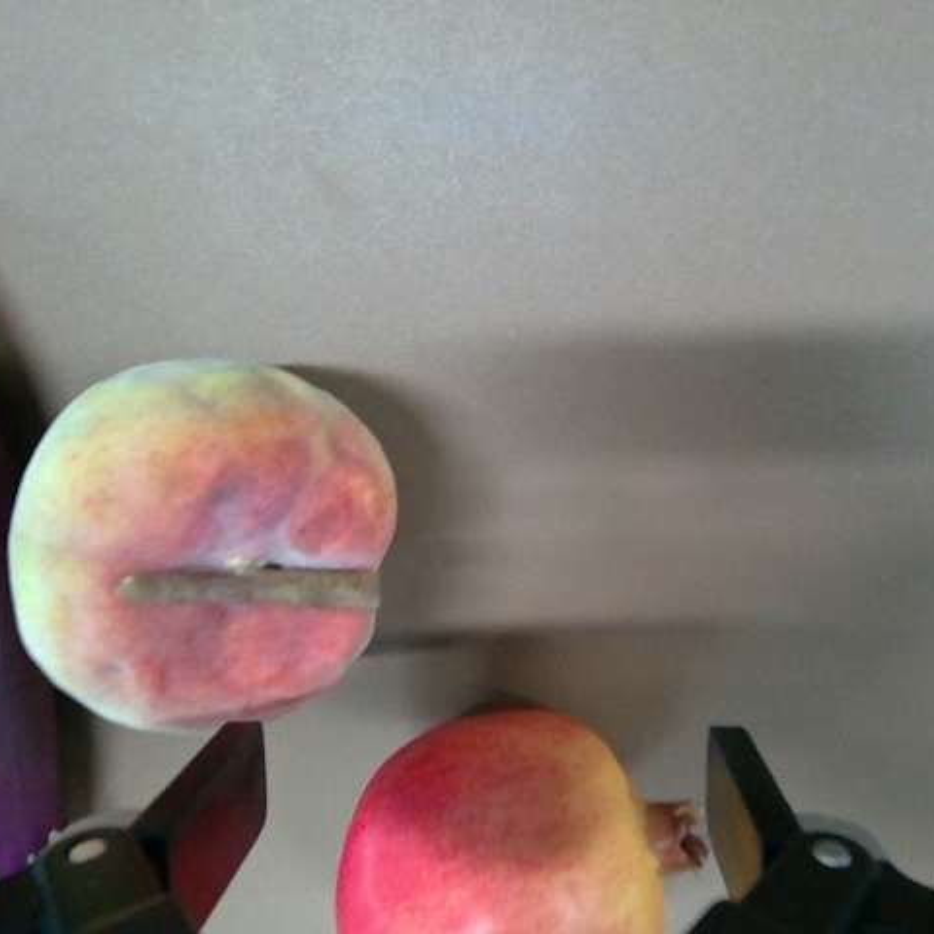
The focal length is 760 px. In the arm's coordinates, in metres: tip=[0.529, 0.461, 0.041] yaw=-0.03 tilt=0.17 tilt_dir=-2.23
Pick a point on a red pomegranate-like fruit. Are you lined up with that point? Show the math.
Red pomegranate-like fruit: at (502, 839)
Going straight down, the gripper lands at: (494, 744)
Offset right in the picture: about 0.005 m
Offset up in the picture: about -0.008 m
Picture right, in the arm's axes = (cos(yaw), sin(yaw)) = (cos(-0.03), sin(-0.03)) = (1.000, -0.030)
Picture up, in the arm's axes = (-sin(yaw), cos(yaw)) = (0.030, 1.000)
Move = offset right * picture right + offset up * picture up = 0.005 * (1.000, -0.030) + (-0.008) * (0.030, 1.000) = (0.005, -0.008) m
Target = tip + move = (0.529, 0.461) + (0.005, -0.008) = (0.534, 0.453) m
Distance to move = sqrt(0.005^2 + (-0.008)^2) = 0.009 m
Lined up (within 0.02 m)? 0.009 < 0.02, so yes
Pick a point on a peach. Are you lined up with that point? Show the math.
Peach: at (205, 547)
Going straight down, the gripper lands at: (494, 744)
Offset right in the picture: about -0.049 m
Offset up in the picture: about 0.052 m
Picture right, in the arm's axes = (cos(yaw), sin(yaw)) = (cos(-0.03), sin(-0.03)) = (1.000, -0.030)
Picture up, in the arm's axes = (-sin(yaw), cos(yaw)) = (0.030, 1.000)
Move = offset right * picture right + offset up * picture up = -0.049 * (1.000, -0.030) + 0.052 * (0.030, 1.000) = (-0.047, 0.053) m
Target = tip + move = (0.529, 0.461) + (-0.047, 0.053) = (0.482, 0.514) m
Distance to move = sqrt((-0.047)^2 + 0.053^2) = 0.071 m
Lined up (within 0.02 m)? 0.071 >= 0.02, so no
